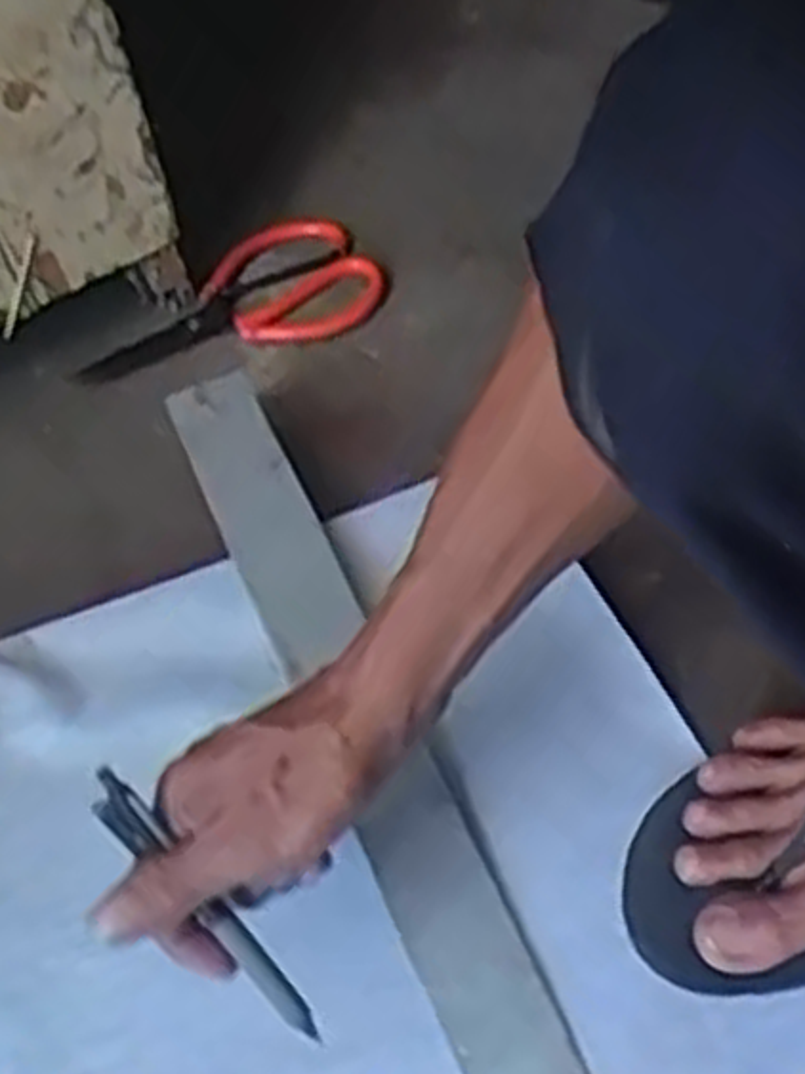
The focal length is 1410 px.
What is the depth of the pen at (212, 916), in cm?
53.6
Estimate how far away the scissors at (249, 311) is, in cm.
86.5
